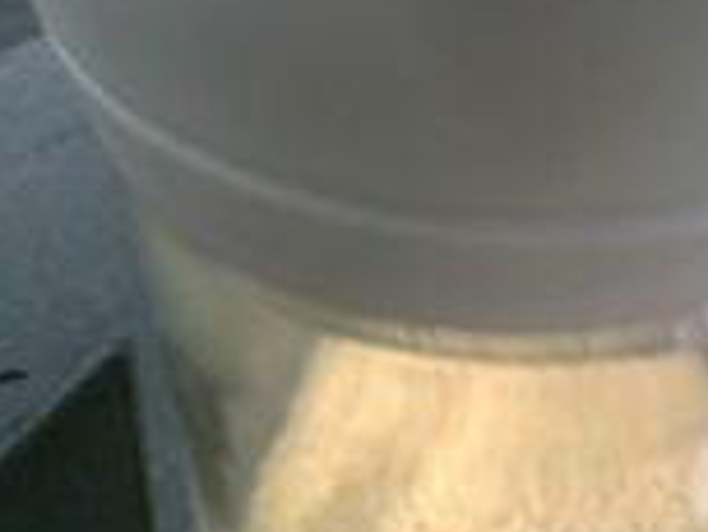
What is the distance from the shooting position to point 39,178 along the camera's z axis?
0.220 metres

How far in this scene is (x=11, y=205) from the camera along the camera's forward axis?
0.215m

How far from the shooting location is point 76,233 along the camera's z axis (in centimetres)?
20.8

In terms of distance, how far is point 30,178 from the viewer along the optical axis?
0.220 meters

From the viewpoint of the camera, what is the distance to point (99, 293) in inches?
7.73
